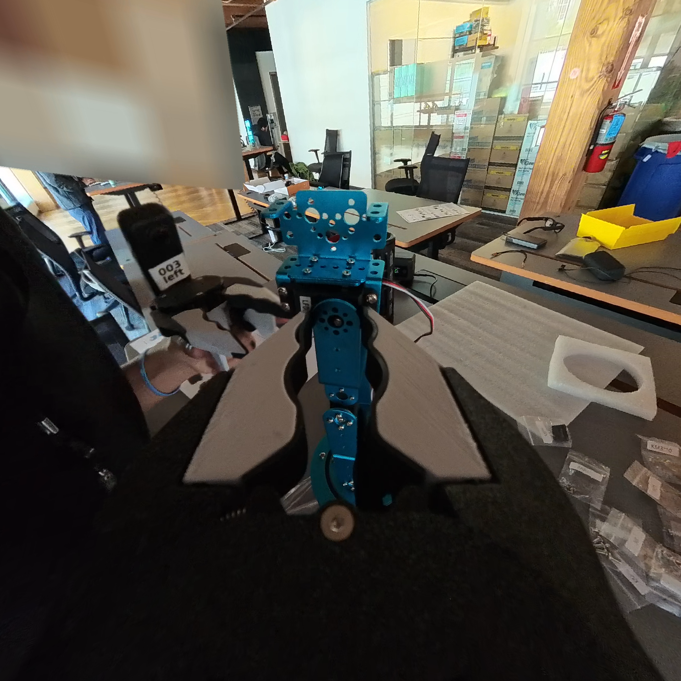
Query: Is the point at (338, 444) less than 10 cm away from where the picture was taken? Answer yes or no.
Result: No.
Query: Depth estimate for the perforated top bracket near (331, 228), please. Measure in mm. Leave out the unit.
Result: 146
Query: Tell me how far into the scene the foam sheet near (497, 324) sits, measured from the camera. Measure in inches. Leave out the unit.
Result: 21.7
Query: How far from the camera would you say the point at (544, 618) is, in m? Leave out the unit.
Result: 0.041
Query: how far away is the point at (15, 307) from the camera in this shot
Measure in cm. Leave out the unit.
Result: 20.7
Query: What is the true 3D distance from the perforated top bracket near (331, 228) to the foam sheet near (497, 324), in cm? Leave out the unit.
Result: 51.0
